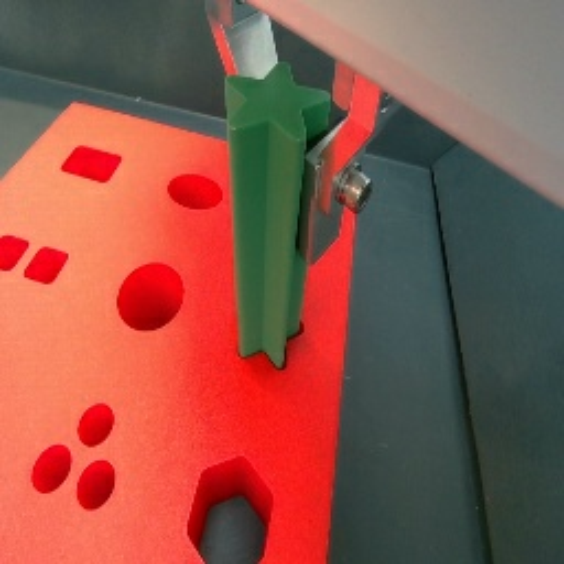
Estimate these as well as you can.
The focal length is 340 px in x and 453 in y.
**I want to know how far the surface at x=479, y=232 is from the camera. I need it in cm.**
The camera is 27.4 cm from the surface at x=479, y=232.

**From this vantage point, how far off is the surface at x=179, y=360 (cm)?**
It's roughly 17.7 cm from the lens.

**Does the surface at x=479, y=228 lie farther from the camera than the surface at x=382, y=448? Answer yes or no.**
Yes.

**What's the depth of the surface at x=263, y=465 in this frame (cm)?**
I'd estimate 15.5 cm.

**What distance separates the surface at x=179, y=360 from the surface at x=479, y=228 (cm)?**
Somewhere around 24.4 cm.

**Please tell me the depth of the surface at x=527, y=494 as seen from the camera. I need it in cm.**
Approximately 18.2 cm.

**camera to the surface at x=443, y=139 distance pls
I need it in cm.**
It's 33.6 cm away.

